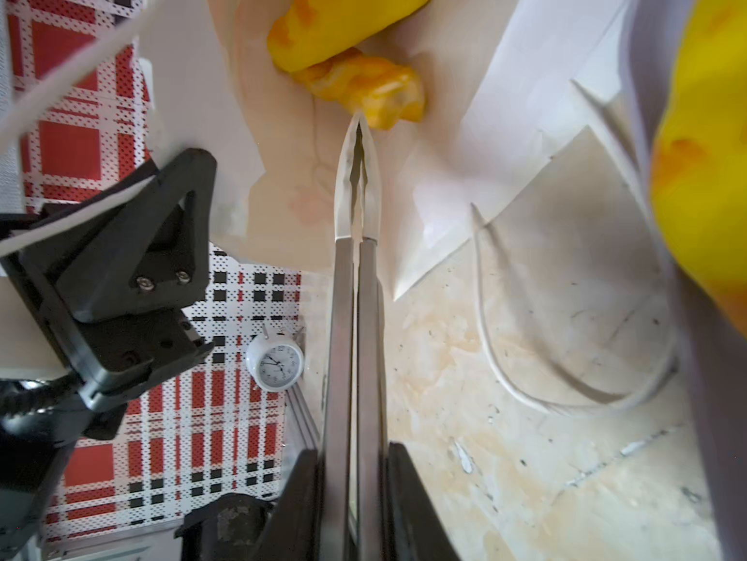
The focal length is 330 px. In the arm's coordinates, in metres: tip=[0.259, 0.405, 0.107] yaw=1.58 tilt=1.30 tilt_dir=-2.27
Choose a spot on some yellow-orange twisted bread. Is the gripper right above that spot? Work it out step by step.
Yellow-orange twisted bread: at (371, 93)
Going straight down, the gripper lands at: (570, 440)
Offset right in the image ≈ -0.060 m
Offset up in the image ≈ 0.180 m
Image right, in the arm's axes = (cos(yaw), sin(yaw)) = (cos(1.58), sin(1.58)) = (-0.009, 1.000)
Image up, in the arm's axes = (-sin(yaw), cos(yaw)) = (-1.000, -0.009)
Move = offset right * image right + offset up * image up = -0.060 * (-0.009, 1.000) + 0.180 * (-1.000, -0.009) = (-0.179, -0.062) m
New position = tip + move = (0.259, 0.405) + (-0.179, -0.062) = (0.080, 0.343) m
Length of the move = sqrt((-0.179)^2 + (-0.062)^2) = 0.189 m
Lined up (within 0.02 m)? 0.189 >= 0.02, so no
